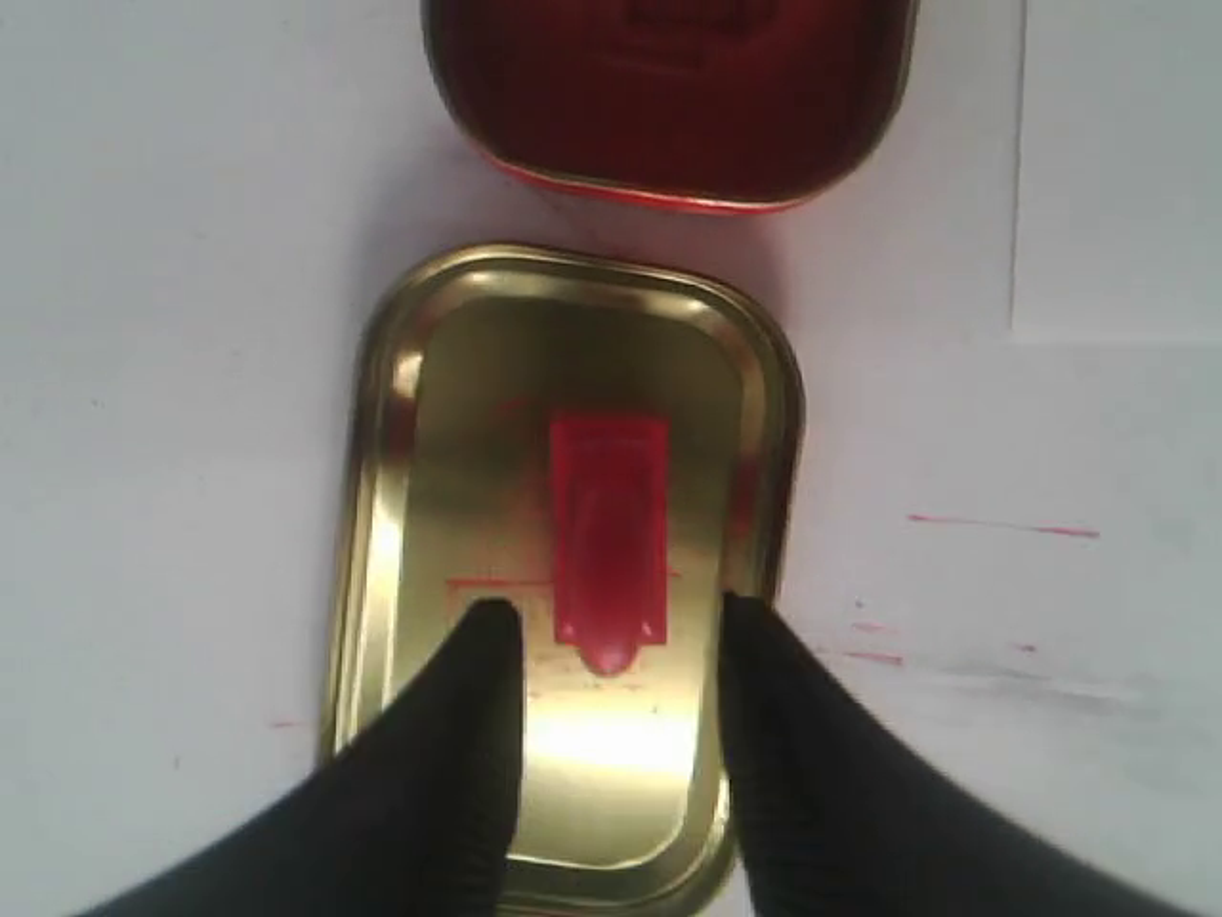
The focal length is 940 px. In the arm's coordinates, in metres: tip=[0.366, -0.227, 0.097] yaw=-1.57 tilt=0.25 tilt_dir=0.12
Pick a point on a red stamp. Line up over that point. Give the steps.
Red stamp: at (611, 541)
Going straight down, the gripper lands at: (623, 601)
Error right in the image ≈ -0.002 m
Error up in the image ≈ 0.008 m
Image right, in the arm's axes = (cos(yaw), sin(yaw)) = (cos(-1.57), sin(-1.57)) = (0.001, -1.000)
Image up, in the arm's axes = (-sin(yaw), cos(yaw)) = (1.000, 0.001)
Move = error right × image right + error up × image up = -0.002 × (0.001, -1.000) + 0.008 × (1.000, 0.001) = (0.008, 0.002) m
Goal = tip + move = (0.366, -0.227) + (0.008, 0.002) = (0.374, -0.225) m
Distance to move = √(0.008² + 0.002²) = 0.008 m
Lined up already (within 0.02 m)? 0.008 < 0.02, so yes
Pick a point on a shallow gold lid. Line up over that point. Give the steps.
Shallow gold lid: at (449, 404)
Going straight down, the gripper lands at: (623, 601)
Error right in the image ≈ -0.035 m
Error up in the image ≈ 0.026 m
Image right, in the arm's axes = (cos(yaw), sin(yaw)) = (cos(-1.57), sin(-1.57)) = (0.001, -1.000)
Image up, in the arm's axes = (-sin(yaw), cos(yaw)) = (1.000, 0.001)
Move = error right × image right + error up × image up = -0.035 × (0.001, -1.000) + 0.026 × (1.000, 0.001) = (0.026, 0.035) m
Goal = tip + move = (0.366, -0.227) + (0.026, 0.035) = (0.392, -0.192) m
Distance to move = √(0.026² + 0.035²) = 0.044 m
Lined up already (within 0.02 m)? 0.044 ≥ 0.02, so no
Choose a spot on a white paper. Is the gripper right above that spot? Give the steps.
White paper: at (1117, 170)
Going straight down, the gripper lands at: (623, 601)
Error right in the image ≈ 0.095 m
Error up in the image ≈ 0.072 m
Image right, in the arm's axes = (cos(yaw), sin(yaw)) = (cos(-1.57), sin(-1.57)) = (0.001, -1.000)
Image up, in the arm's axes = (-sin(yaw), cos(yaw)) = (1.000, 0.001)
Move = error right × image right + error up × image up = 0.095 × (0.001, -1.000) + 0.072 × (1.000, 0.001) = (0.072, -0.095) m
Goal = tip + move = (0.366, -0.227) + (0.072, -0.095) = (0.438, -0.322) m
Distance to move = √(0.072² + (-0.095)²) = 0.119 m
Lined up (within 0.02 m)? 0.119 ≥ 0.02, so no
